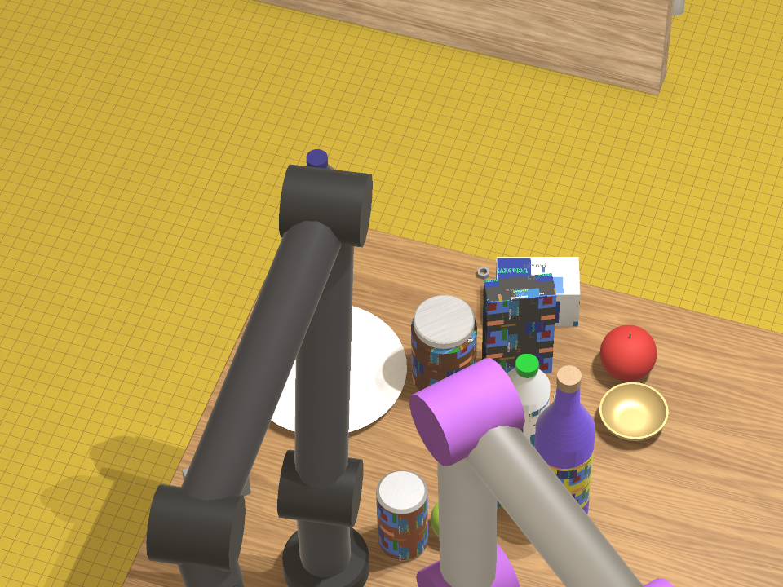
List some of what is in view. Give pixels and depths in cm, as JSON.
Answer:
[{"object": "jar", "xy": [442, 339], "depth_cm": 325.3}, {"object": "bottle", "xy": [568, 436], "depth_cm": 306.3}]

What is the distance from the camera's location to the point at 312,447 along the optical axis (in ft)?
9.707

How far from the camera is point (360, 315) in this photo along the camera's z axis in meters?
3.428

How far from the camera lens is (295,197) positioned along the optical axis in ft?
9.016

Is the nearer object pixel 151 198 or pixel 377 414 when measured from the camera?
pixel 377 414

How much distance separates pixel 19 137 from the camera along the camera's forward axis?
4.668 meters

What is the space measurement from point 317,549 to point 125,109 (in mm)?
1801

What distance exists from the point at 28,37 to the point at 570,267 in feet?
5.869

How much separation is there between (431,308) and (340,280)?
484 mm

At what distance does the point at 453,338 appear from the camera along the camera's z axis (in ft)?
10.674

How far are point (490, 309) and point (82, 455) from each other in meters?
1.207

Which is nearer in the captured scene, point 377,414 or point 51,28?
point 377,414

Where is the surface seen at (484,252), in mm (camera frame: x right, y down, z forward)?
(170, -75, 4479)

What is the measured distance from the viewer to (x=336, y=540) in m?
3.083

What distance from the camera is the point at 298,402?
2.936 meters

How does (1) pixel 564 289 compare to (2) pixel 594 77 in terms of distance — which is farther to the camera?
(2) pixel 594 77

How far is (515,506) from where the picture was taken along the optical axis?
2.687 metres

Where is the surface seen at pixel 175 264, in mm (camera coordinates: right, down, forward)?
(-395, -53, 4473)
